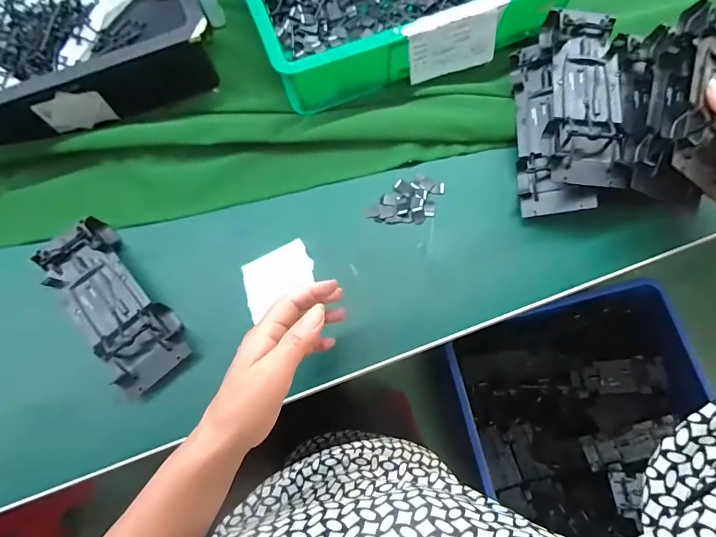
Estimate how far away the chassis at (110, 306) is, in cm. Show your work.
Opposite edges: (62, 235), (163, 377)
Physical size ≈ 17.9 cm
Size in pixels = √((163 - 62)² + (377 - 235)²) = 174 px
Focal length ≈ 410 px
Depth = focal length · physical size / size in pixels = 410 · 17.9 / 174 = 42.2 cm
